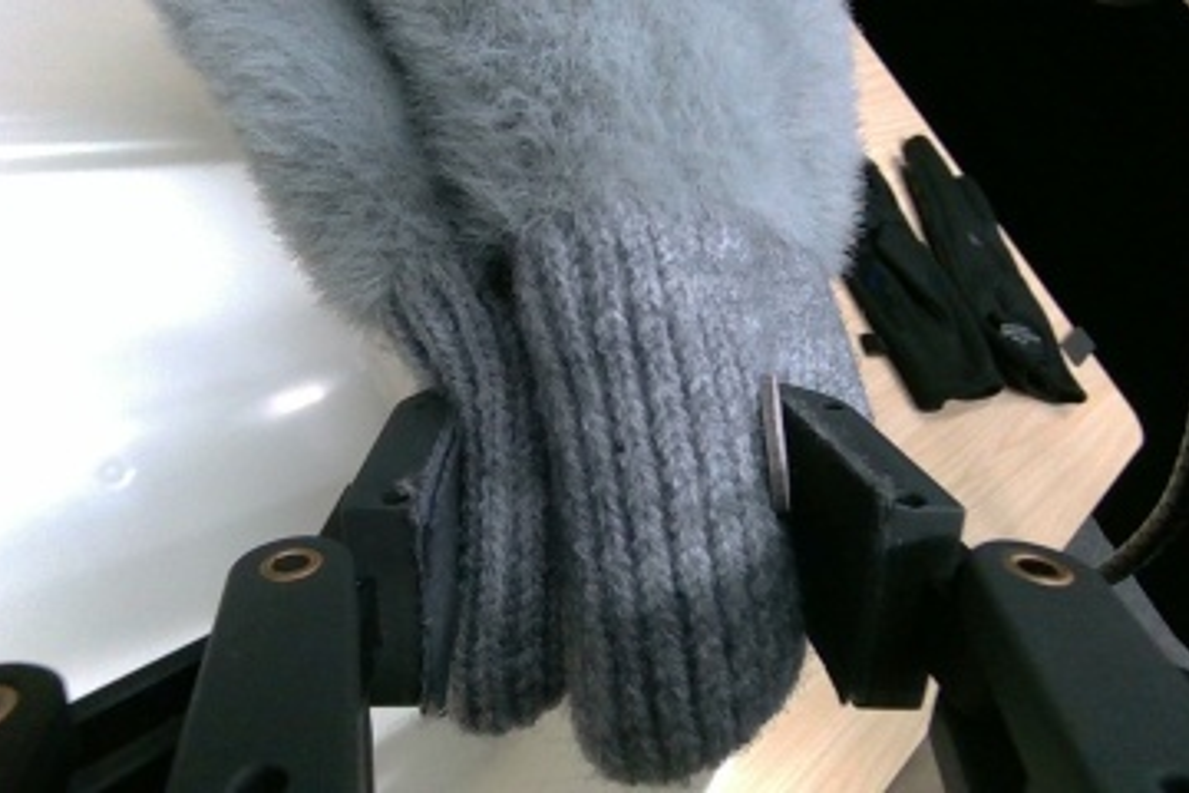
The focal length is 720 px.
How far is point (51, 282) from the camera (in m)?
0.22
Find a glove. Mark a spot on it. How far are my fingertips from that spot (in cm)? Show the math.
Where the fingertips would meet: at (620, 437), depth ≈ 11.2 cm
Glove: at (956, 213), depth ≈ 51.0 cm
Forward = object depth − fingertip depth = 51.0 − 11.2 = 39.8 cm
Right of the fingertips ≈ 27.9 cm
Down from the fingertips ≈ -13.7 cm
Total distance = √(forward² + right² + down²) = √(39.8² + 27.9² + (-13.7)²) = 50.5 cm
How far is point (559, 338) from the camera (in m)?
0.08
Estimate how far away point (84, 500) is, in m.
0.20
